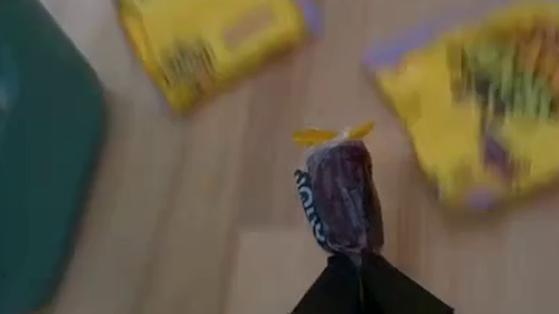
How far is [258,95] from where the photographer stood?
0.610 feet

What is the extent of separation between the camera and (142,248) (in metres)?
0.173

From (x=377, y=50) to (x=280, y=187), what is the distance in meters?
0.063

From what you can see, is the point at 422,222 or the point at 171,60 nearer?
the point at 422,222

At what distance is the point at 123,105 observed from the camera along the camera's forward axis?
20.8 cm

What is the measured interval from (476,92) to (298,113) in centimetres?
6.4

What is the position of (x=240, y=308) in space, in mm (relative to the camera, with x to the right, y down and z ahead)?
(-13, 50, 150)

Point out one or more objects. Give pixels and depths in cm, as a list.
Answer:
- small dark purple wrapped sweet (338, 192): 10.4 cm

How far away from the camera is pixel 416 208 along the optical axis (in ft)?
0.475

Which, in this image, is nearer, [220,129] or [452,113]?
[452,113]

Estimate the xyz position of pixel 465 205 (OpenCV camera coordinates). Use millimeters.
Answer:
(53, 14, 128)

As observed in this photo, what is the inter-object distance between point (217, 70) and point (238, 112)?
0.062 feet

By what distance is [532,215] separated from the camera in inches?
5.18

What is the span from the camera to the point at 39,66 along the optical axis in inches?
6.50

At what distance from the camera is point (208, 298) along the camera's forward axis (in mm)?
155

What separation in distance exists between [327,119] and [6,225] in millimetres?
112

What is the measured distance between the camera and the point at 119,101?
0.211m
